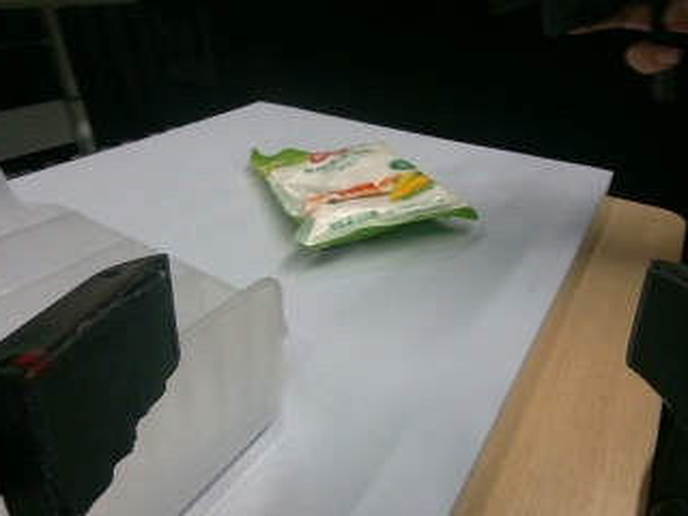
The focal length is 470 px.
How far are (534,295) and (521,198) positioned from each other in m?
0.16

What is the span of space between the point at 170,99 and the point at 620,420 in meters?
2.21

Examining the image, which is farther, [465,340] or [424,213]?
[424,213]

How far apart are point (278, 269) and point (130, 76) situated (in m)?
2.23

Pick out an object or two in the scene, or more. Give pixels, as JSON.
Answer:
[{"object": "clear plastic tray", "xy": [65, 267]}]

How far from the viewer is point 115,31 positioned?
2.08 m

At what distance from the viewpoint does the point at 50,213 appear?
0.30m

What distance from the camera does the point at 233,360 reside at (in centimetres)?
17.2

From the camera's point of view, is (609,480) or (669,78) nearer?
(609,480)

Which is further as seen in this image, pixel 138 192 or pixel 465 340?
pixel 138 192

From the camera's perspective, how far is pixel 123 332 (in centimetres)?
7.1

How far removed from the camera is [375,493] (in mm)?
197

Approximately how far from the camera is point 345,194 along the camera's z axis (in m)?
0.38

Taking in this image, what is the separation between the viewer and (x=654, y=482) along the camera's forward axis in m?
0.21

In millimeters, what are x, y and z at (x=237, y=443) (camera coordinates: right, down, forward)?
(-45, 80, 200)

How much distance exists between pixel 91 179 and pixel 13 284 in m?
0.25

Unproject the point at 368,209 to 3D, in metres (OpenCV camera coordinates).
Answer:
(0.019, -0.036, 0.350)

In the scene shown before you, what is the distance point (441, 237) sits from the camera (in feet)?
1.24
